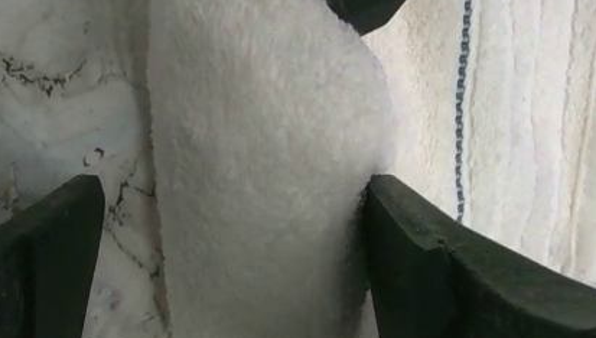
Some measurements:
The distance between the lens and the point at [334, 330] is 149 mm.
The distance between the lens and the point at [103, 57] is 147 mm.
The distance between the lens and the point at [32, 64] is 139 mm.
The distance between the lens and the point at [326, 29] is 133 mm.
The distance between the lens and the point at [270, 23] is 127 mm.
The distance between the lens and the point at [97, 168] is 152 mm.
